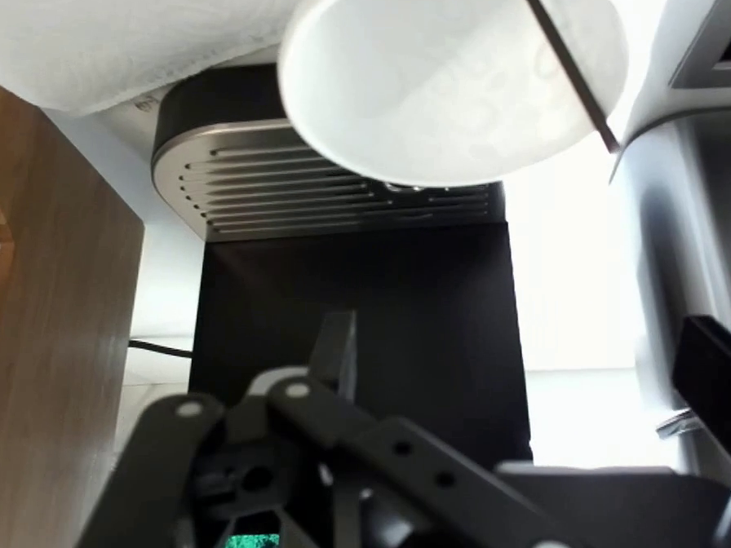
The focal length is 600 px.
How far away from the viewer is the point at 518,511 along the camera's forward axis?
74 mm

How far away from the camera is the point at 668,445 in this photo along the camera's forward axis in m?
0.326

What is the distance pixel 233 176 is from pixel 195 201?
0.126ft

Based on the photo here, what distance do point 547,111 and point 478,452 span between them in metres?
0.209

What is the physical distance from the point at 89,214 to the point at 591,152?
318 mm

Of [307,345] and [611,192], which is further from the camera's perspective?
[611,192]

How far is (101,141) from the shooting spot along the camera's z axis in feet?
1.191

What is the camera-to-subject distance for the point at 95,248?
389mm

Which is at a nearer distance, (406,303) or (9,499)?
(9,499)

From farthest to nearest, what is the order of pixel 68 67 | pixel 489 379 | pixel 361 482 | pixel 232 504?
pixel 489 379
pixel 68 67
pixel 232 504
pixel 361 482

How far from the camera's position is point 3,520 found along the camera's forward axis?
0.973 feet

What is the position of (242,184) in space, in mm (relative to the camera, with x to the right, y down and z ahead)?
(-67, -49, 331)

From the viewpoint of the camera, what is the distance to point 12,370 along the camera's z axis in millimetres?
305

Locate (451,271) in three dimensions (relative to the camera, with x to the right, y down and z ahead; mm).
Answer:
(54, -2, 368)

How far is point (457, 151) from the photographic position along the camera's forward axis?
18.6cm

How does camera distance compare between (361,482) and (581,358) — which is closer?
(361,482)

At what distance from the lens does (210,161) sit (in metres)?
0.312

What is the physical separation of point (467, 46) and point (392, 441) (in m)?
0.145

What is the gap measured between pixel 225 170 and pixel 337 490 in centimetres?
25.0

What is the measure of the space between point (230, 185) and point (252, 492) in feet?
0.788

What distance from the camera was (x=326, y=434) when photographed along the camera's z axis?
0.098 metres

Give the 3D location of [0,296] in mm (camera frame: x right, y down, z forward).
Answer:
(-176, 11, 301)

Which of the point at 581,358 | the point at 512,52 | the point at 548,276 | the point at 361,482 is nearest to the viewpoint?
the point at 361,482
